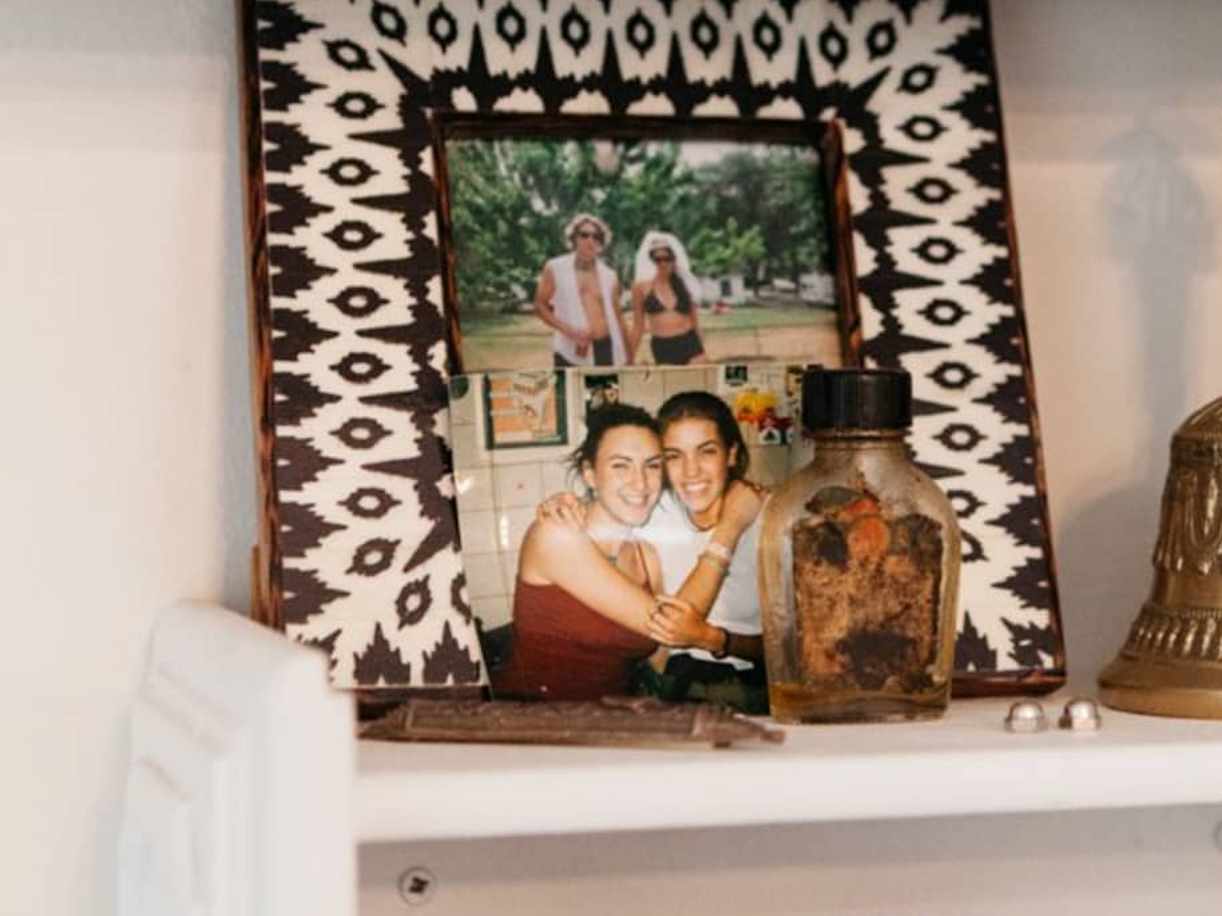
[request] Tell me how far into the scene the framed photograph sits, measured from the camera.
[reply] 977 mm.
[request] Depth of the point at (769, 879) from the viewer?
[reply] 1023 mm.
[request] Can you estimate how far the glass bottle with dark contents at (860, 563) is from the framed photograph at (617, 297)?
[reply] 97 mm.
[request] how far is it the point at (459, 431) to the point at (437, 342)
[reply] 20 mm.
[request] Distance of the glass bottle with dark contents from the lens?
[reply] 923 mm.
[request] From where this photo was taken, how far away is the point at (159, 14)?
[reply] 975 mm.
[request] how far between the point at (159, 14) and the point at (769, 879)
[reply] 244 mm.
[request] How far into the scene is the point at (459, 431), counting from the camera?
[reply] 956 mm.
